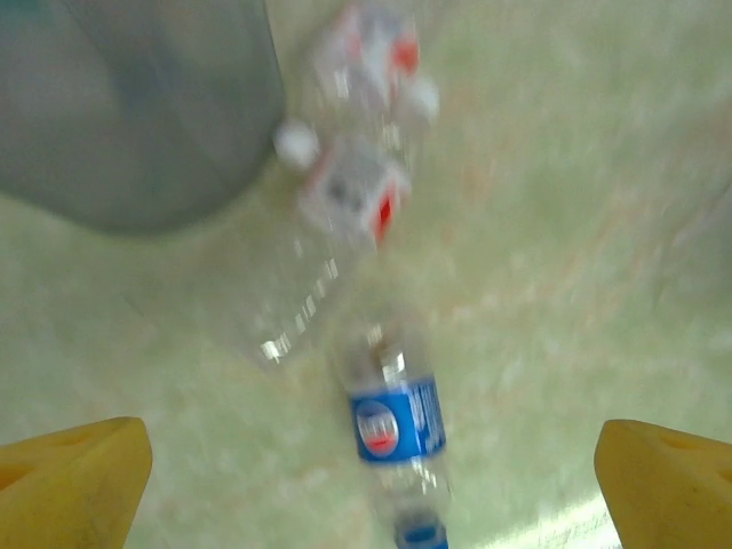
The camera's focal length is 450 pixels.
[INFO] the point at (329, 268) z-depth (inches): 13.2
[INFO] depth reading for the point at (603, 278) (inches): 13.0
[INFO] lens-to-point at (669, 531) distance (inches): 2.8
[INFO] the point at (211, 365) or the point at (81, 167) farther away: point at (211, 365)
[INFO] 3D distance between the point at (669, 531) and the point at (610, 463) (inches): 0.7
